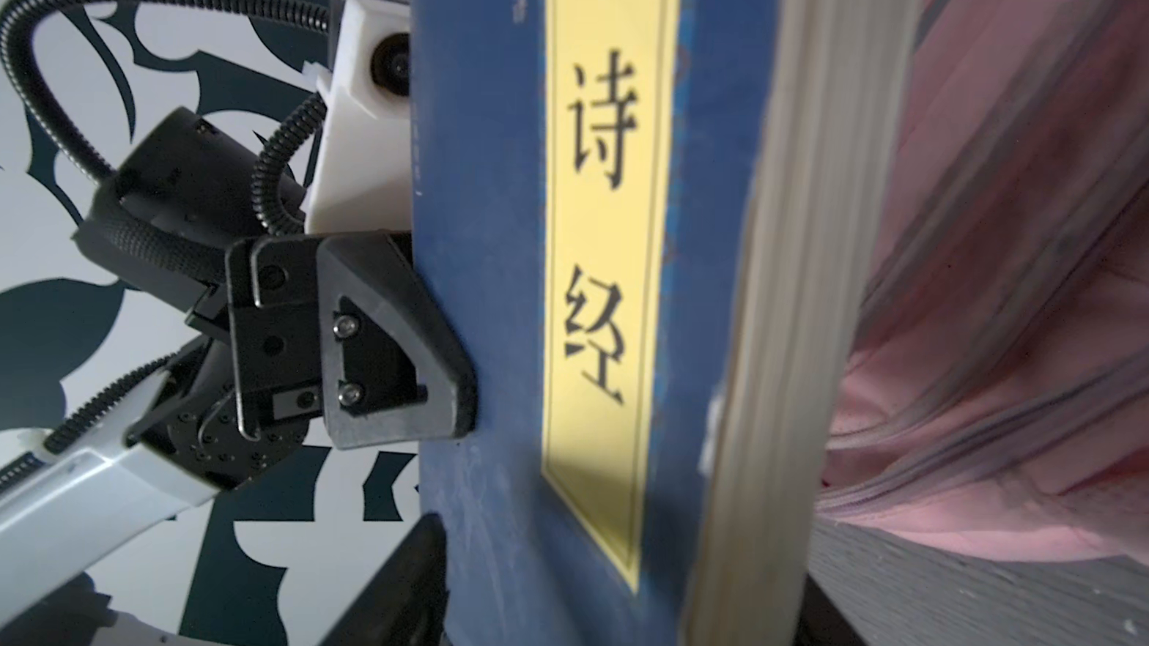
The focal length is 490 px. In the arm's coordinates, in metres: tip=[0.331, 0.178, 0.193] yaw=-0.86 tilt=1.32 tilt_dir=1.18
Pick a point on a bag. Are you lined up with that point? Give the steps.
Bag: at (1083, 403)
Going straight down, the gripper lands at: (968, 552)
Offset right in the image ≈ 0.050 m
Offset up in the image ≈ 0.026 m
Image right, in the arm's axes = (cos(yaw), sin(yaw)) = (cos(-0.86), sin(-0.86)) = (0.652, -0.758)
Image up, in the arm's axes = (-sin(yaw), cos(yaw)) = (0.758, 0.652)
Move = offset right × image right + offset up × image up = 0.050 × (0.652, -0.758) + 0.026 × (0.758, 0.652) = (0.052, -0.021) m
Target = tip + move = (0.331, 0.178) + (0.052, -0.021) = (0.383, 0.157) m
Distance to move = √(0.052² + (-0.021)²) = 0.056 m
Lined up (within 0.02 m)? 0.056 ≥ 0.02, so no
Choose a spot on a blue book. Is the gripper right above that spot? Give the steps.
Blue book: at (662, 9)
Going straight down, the gripper lands at: (968, 552)
Offset right in the image ≈ 0.069 m (as if seen from straight overhead; perspective puts the point's pixel left of the landing spot)
Offset up in the image ≈ 0.042 m
Image right, in the arm's axes = (cos(yaw), sin(yaw)) = (cos(-0.86), sin(-0.86)) = (0.652, -0.758)
Image up, in the arm's axes = (-sin(yaw), cos(yaw)) = (0.758, 0.652)
Move = offset right × image right + offset up × image up = 0.069 × (0.652, -0.758) + 0.042 × (0.758, 0.652) = (0.077, -0.025) m
Target = tip + move = (0.331, 0.178) + (0.077, -0.025) = (0.408, 0.153) m
Distance to move = √(0.077² + (-0.025)²) = 0.081 m
Lined up (within 0.02 m)? 0.081 ≥ 0.02, so no
